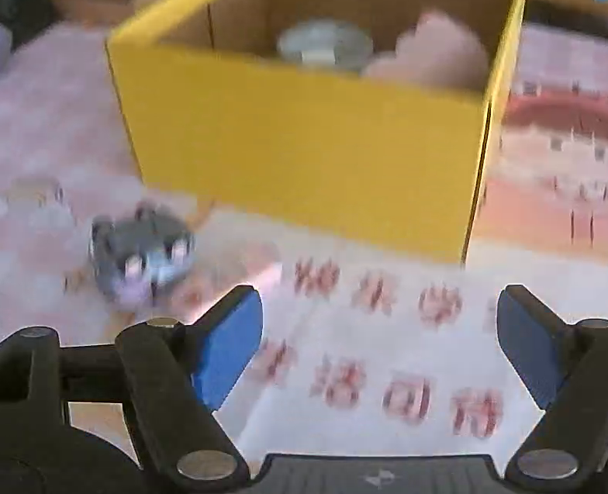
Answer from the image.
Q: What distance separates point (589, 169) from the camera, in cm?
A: About 40.4 centimetres.
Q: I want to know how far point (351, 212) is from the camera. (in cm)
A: About 34.9 centimetres.
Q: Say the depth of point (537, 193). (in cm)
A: About 38.9 centimetres.
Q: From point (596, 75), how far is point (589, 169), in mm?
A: About 161 millimetres.
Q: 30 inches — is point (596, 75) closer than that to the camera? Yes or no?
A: Yes.
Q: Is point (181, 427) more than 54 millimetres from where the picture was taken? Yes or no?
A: Yes.
